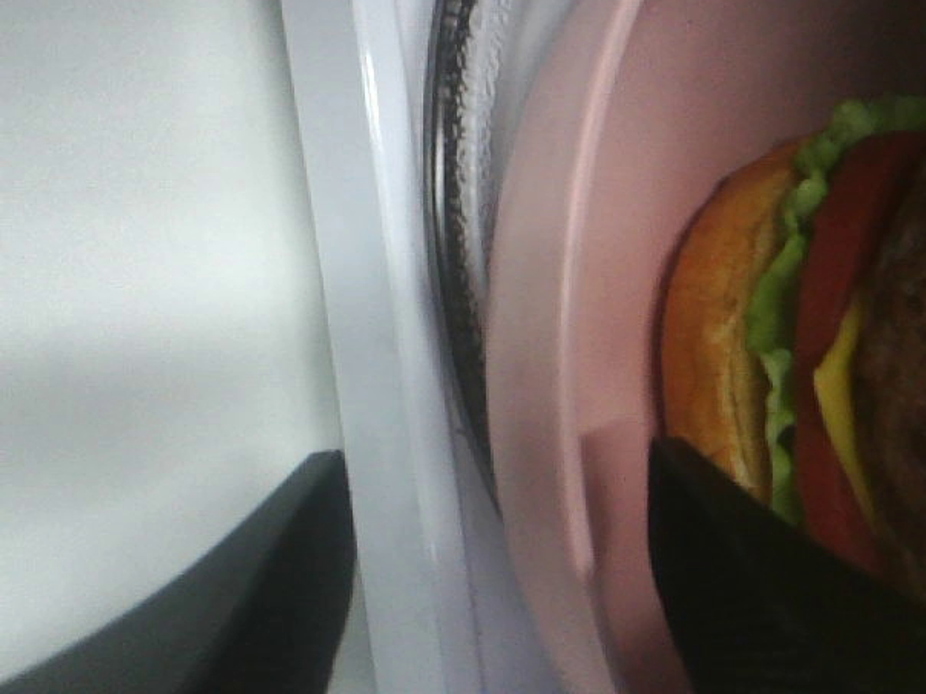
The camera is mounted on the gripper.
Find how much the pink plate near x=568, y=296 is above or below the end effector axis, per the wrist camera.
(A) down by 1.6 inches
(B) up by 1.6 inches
B
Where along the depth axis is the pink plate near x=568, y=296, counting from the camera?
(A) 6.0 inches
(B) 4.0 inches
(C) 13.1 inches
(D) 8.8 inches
B
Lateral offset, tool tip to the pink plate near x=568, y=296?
right by 0.2 inches
